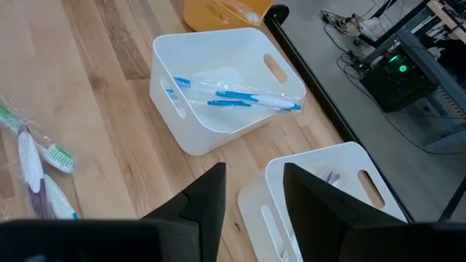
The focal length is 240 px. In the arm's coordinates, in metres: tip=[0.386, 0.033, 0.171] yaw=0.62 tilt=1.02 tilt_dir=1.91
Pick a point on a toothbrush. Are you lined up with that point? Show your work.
Toothbrush: pixel (30, 160)
Going straight down, the gripper lands at: (169, 238)
Offset right in the picture ≈ -0.142 m
Offset up in the picture ≈ 0.052 m
Picture right, in the arm's axes = (cos(yaw), sin(yaw)) = (cos(0.62), sin(0.62)) = (0.814, 0.581)
Picture up, in the arm's axes = (-sin(yaw), cos(yaw)) = (-0.581, 0.814)
Move = offset right × picture right + offset up × picture up = -0.142 × (0.814, 0.581) + 0.052 × (-0.581, 0.814) = (-0.146, -0.040) m
Goal = tip + move = (0.386, 0.033) + (-0.146, -0.040) = (0.240, -0.007) m
Distance to move = √((-0.146)² + (-0.040)²) = 0.151 m
Lined up (within 0.02 m)? 0.151 ≥ 0.02, so no
